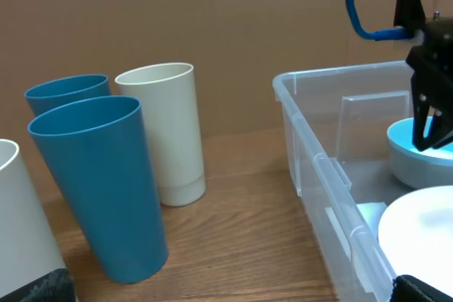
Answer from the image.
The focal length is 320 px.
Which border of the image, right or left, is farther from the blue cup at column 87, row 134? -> Right
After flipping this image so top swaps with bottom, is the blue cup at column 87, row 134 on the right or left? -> Left
